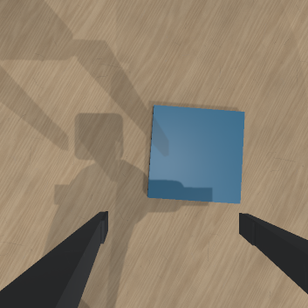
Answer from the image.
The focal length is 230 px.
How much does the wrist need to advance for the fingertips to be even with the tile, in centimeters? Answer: Roughly 7.1 centimetres.
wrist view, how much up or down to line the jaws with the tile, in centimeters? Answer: 4.0 centimetres up.
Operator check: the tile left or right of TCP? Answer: Right.
